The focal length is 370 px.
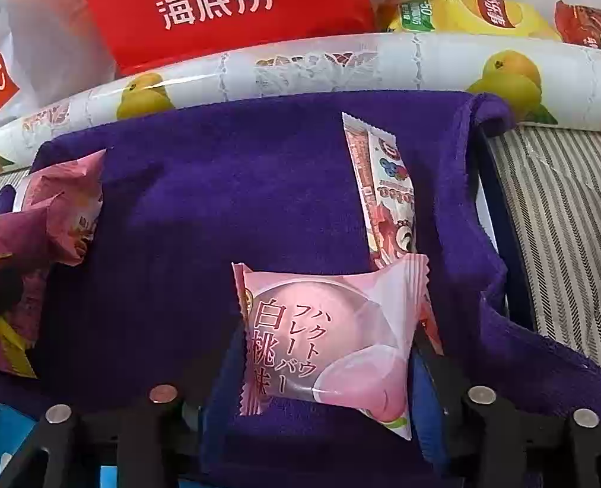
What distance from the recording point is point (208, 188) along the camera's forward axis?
0.227m

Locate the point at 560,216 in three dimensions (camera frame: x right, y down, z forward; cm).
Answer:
(15.1, -1.5, 17.4)

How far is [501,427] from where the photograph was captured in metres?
0.060

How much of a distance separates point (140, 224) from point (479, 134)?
20.8 cm

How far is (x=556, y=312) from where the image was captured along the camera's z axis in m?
0.145

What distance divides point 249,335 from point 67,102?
271mm

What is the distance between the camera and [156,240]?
210mm

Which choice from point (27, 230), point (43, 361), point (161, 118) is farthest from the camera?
point (161, 118)

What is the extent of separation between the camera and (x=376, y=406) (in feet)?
0.318

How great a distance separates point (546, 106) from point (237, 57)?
0.669 feet

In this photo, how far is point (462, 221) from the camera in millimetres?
165

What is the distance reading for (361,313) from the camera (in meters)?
0.106

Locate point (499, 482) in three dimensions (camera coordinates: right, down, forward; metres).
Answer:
(0.033, 0.042, 0.046)

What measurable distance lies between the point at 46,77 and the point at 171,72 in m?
0.163

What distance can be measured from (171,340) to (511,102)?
236mm

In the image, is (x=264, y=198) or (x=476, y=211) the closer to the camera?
(x=476, y=211)

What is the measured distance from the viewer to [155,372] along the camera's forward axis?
0.163 m

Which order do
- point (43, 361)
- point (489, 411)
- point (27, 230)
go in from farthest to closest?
point (43, 361)
point (27, 230)
point (489, 411)

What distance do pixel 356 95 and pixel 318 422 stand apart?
17.7 centimetres

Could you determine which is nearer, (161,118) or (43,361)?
(43,361)

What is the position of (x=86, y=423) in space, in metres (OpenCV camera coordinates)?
(-0.050, 0.042, 0.067)

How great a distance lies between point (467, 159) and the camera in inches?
6.56
